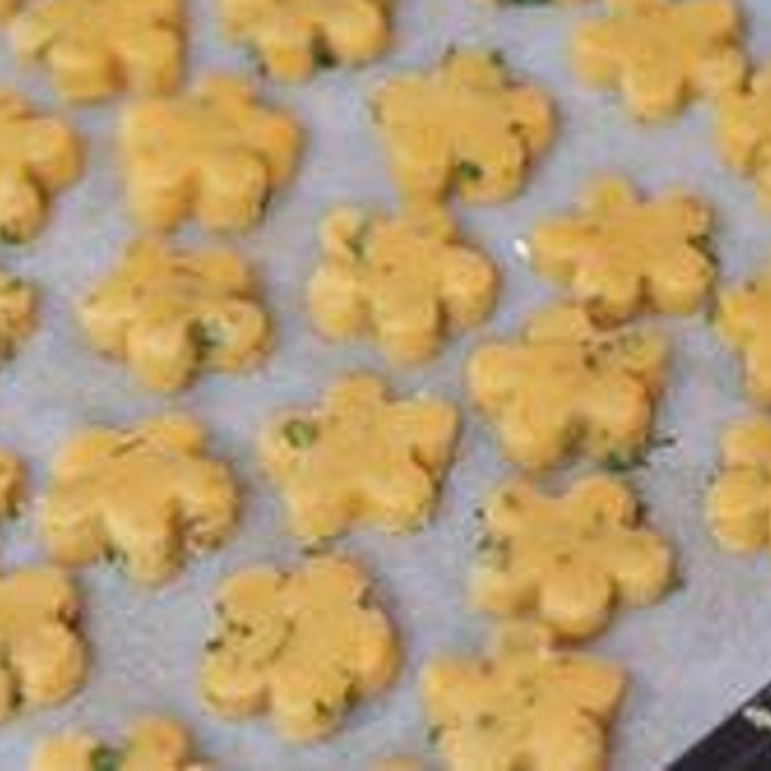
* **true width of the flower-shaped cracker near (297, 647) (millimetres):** 38
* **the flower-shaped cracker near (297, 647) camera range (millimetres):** 998
